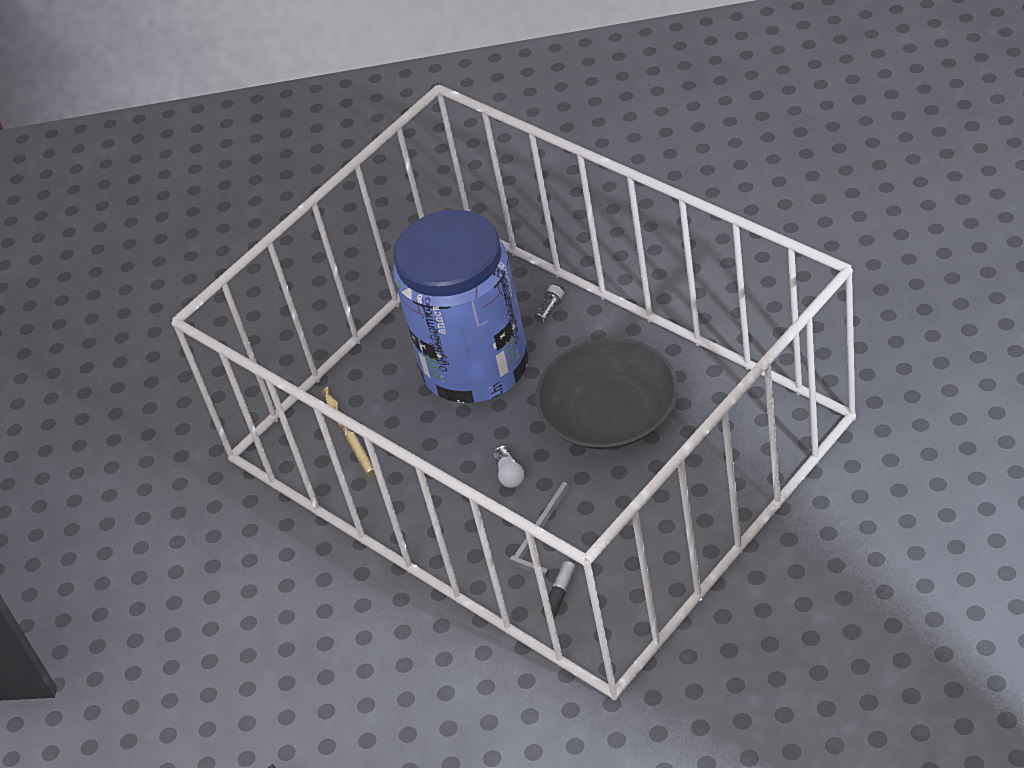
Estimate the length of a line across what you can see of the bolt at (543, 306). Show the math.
Actual size ≈ 3.2 cm
Edge pixels: (534, 317), (560, 288)
Size in the image = sqrt((560 - 534)^2 + (317 - 288)^2) = 39 px
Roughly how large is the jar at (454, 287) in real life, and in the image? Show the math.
Actual size ≈ 15.0 cm
Edge pixels: (438, 212), (479, 401)
Size in the image = sqrt((479 - 438)^2 + (401 - 212)^2) = 193 px
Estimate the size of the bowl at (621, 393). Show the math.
Actual size ≈ 10.7 cm
Edge pixels: (536, 393), (677, 393)
Size in the image = 677 - 536 = 141 px
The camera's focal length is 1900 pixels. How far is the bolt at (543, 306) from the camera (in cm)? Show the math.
Distance from the camera = focal length * actual size / size in the image = 1900 * 3.2 / 39 = 155.9 cm
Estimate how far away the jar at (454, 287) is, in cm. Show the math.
Distance from the camera = focal length * actual size / size in the image = 1900 * 15.0 / 193 = 147.7 cm
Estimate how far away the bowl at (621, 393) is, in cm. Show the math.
Distance from the camera = focal length * actual size / size in the image = 1900 * 10.7 / 141 = 144.2 cm
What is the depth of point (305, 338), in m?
1.477
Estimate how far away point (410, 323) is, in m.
1.427
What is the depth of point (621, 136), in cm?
165.0
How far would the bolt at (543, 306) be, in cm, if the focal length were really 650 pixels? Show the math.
Distance from the camera = focal length * actual size / size in the image = 650 * 3.2 / 39 = 53.3 cm
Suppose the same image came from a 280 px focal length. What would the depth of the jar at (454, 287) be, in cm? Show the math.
Distance from the camera = focal length * actual size / size in the image = 280 * 15.0 / 193 = 21.8 cm
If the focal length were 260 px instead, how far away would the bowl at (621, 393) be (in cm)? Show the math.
Distance from the camera = focal length * actual size / size in the image = 260 * 10.7 / 141 = 19.7 cm
